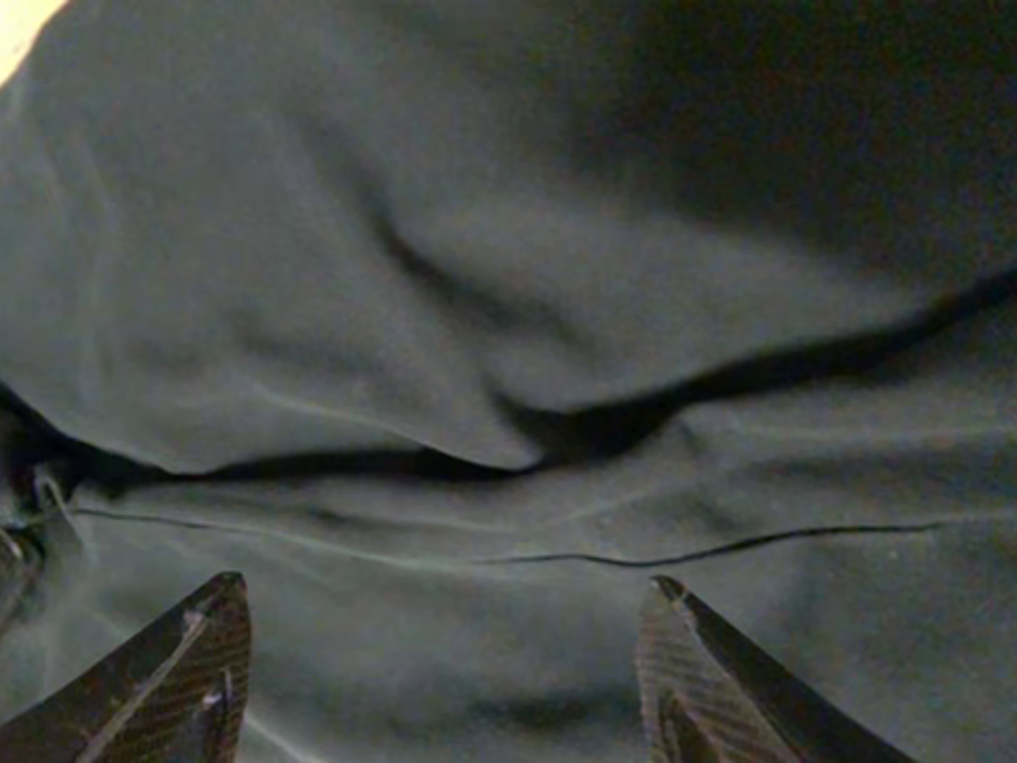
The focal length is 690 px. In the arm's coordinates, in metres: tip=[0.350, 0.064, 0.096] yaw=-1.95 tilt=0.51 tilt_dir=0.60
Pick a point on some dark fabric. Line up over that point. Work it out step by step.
Dark fabric: pixel (501, 306)
Spot straight below the gripper: (597, 465)
Error right in the picture ≈ -0.028 m
Error up in the picture ≈ 0.040 m
Picture right, in the arm's axes = (cos(yaw), sin(yaw)) = (cos(-1.95), sin(-1.95)) = (-0.370, -0.929)
Picture up, in the arm's axes = (-sin(yaw), cos(yaw)) = (0.929, -0.370)
Move = error right · picture right + error up · picture up = -0.028 · (-0.370, -0.929) + 0.040 · (0.929, -0.370) = (0.048, 0.011) m
Target = tip + move = (0.350, 0.064) + (0.048, 0.011) = (0.398, 0.075) m
Length of the move = √(0.048² + 0.011²) = 0.049 m
Already lined up (within 0.02 m)? 0.049 ≥ 0.02, so no
